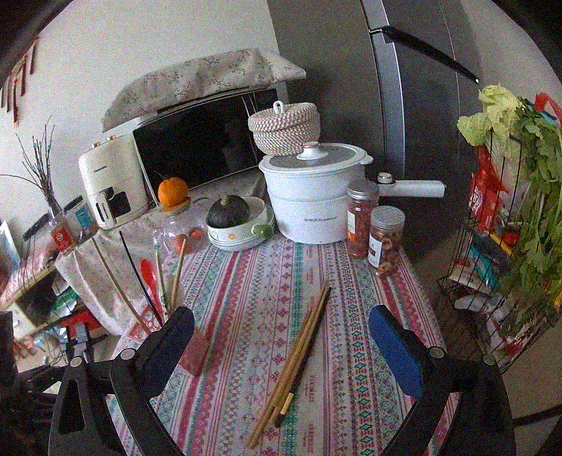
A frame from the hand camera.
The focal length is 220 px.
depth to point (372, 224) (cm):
32
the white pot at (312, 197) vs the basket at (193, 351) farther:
white pot
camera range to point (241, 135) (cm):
58
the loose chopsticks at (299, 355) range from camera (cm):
28
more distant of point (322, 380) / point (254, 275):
point (254, 275)
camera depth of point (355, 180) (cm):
37
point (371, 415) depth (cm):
19
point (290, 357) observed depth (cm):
28
